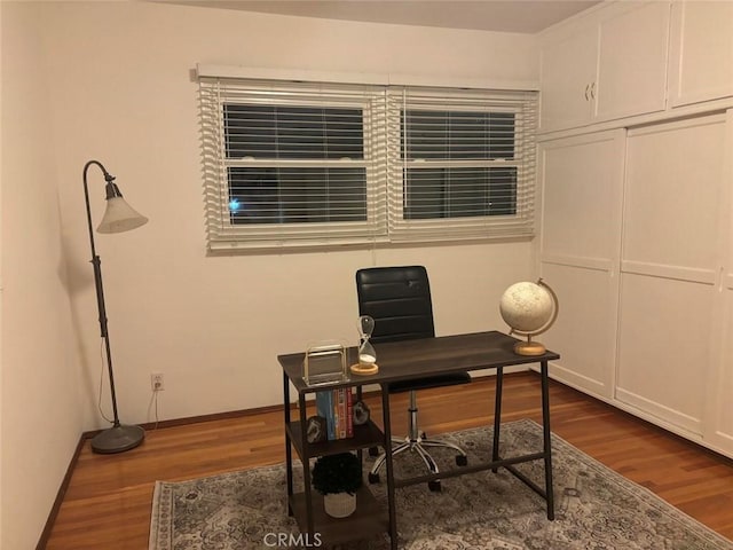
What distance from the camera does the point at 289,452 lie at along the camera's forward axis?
7.75ft

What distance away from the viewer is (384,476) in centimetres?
267

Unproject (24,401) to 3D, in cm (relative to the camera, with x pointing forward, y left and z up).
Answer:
(212, 139, -52)

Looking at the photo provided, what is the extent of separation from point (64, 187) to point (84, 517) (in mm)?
1827

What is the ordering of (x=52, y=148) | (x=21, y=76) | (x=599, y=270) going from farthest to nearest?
(x=599, y=270) → (x=52, y=148) → (x=21, y=76)

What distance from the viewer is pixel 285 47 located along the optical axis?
3367 mm

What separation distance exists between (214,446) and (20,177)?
177 centimetres

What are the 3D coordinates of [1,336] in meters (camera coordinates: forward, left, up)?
(1.89, 1.33, -0.22)

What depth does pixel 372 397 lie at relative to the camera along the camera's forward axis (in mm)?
3830

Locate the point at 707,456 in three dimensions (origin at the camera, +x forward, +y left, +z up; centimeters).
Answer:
(280, -184, -98)

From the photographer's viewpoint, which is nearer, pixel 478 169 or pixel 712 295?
pixel 712 295

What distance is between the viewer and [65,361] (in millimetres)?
2965

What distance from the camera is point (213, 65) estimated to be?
318 cm

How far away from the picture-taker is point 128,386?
3.31 metres

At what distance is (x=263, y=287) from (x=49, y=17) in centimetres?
197

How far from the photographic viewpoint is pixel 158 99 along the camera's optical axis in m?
3.16

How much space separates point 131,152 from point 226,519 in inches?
85.2

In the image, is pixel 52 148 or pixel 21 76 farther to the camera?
pixel 52 148

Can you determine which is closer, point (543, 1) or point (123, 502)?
point (123, 502)

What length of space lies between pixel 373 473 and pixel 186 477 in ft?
3.29

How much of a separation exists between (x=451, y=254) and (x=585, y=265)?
3.10 ft

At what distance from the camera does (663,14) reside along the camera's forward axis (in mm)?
2877

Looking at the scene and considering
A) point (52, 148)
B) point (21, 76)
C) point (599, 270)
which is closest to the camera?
point (21, 76)
